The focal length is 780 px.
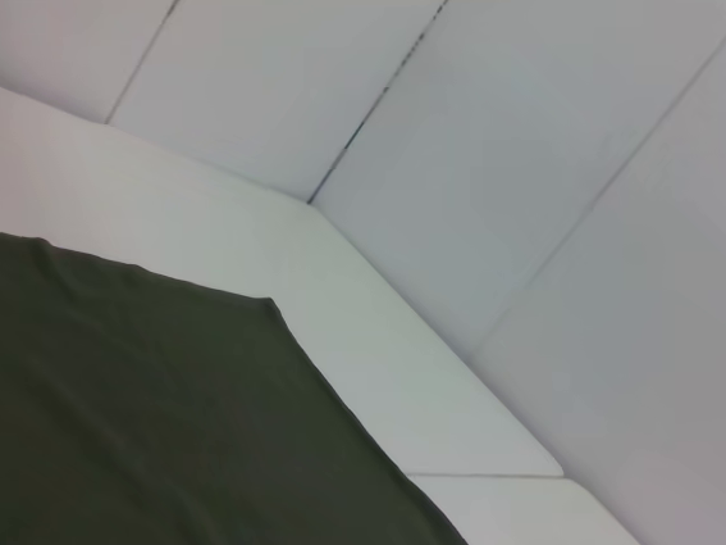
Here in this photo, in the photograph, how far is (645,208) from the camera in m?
0.94

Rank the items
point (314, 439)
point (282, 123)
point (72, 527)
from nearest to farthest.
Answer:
point (72, 527) < point (314, 439) < point (282, 123)

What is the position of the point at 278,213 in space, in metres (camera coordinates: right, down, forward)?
(-0.120, -0.084, 1.104)

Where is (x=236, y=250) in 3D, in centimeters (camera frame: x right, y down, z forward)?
(-14.3, -2.5, 87.5)

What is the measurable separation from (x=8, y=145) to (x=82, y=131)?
0.549 ft

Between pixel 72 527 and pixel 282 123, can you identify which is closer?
pixel 72 527

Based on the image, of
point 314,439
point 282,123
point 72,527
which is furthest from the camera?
point 282,123

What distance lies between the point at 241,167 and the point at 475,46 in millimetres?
379

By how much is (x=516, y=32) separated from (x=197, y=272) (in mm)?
606

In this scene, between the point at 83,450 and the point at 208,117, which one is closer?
the point at 83,450

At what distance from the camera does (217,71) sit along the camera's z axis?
101.0 centimetres

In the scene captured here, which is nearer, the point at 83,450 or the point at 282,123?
the point at 83,450

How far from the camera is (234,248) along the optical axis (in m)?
0.88

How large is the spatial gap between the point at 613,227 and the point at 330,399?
1.523ft

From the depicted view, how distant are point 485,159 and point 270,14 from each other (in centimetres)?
34.8

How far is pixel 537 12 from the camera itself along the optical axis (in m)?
1.08

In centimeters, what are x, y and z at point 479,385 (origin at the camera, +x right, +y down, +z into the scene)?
(14.8, 14.4, 100.0)

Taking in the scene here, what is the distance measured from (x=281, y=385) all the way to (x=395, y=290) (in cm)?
51.1

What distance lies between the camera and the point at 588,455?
0.93 metres

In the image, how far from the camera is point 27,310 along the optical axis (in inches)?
20.33

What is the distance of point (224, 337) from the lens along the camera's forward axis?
661mm

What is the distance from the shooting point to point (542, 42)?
42.21 inches

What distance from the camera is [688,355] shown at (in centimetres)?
88.2
